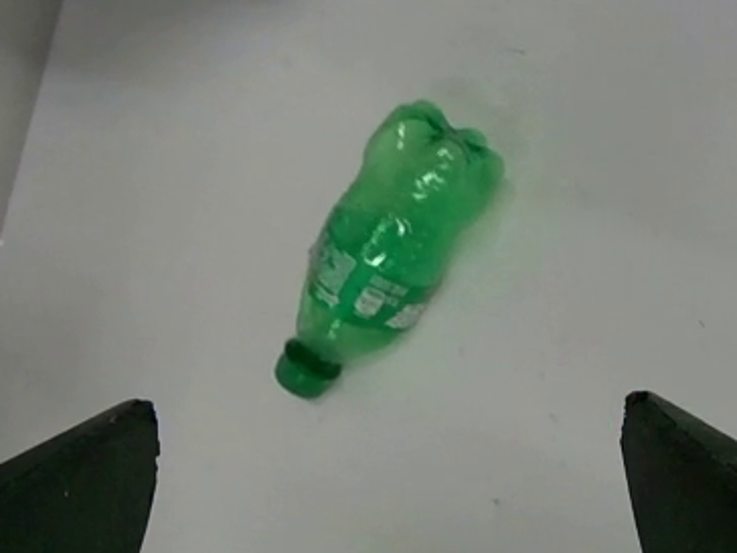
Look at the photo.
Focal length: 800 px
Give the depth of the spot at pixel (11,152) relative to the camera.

64.4 centimetres

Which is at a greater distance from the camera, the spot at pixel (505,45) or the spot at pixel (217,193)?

The spot at pixel (217,193)

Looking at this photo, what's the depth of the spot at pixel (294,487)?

43.2 centimetres

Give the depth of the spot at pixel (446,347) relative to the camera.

38.9 centimetres

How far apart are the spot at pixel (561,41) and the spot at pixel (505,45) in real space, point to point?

3.0 centimetres

